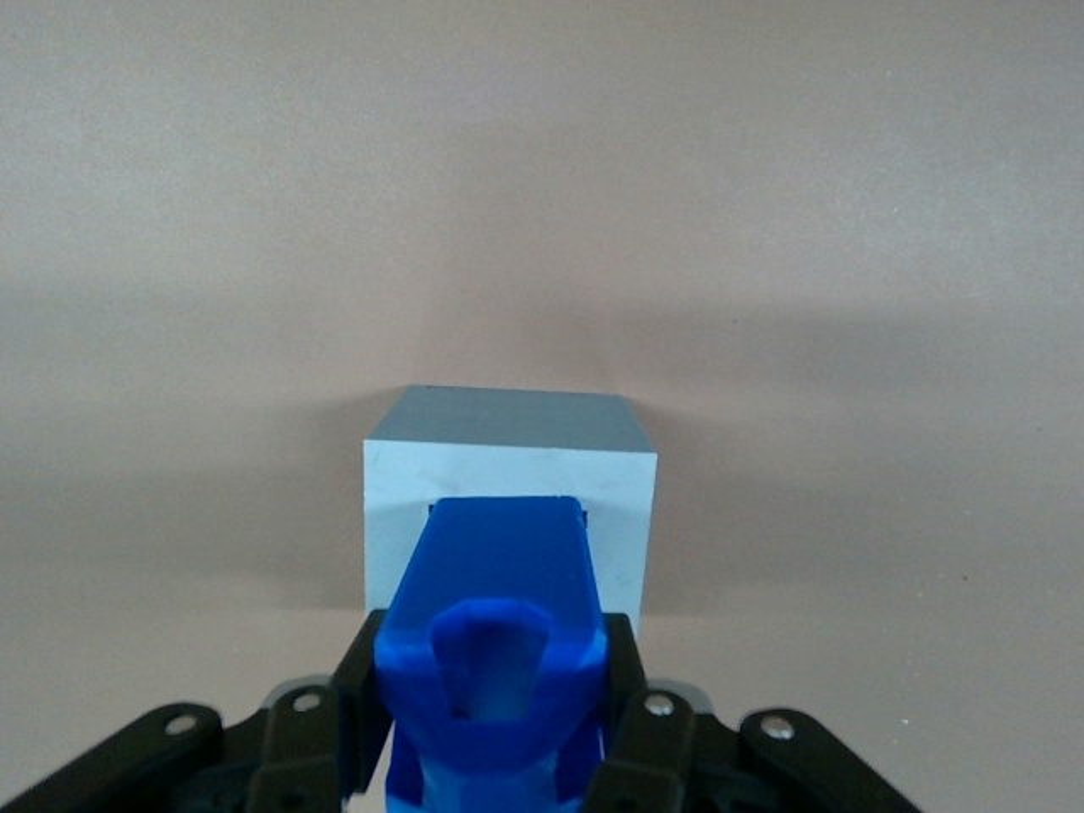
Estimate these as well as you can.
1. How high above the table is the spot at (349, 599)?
0.0 in.
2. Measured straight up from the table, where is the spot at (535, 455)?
3.1 in.
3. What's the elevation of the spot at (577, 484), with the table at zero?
3.1 in.
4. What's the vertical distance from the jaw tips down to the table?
5.3 in.
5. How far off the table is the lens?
10.7 in.
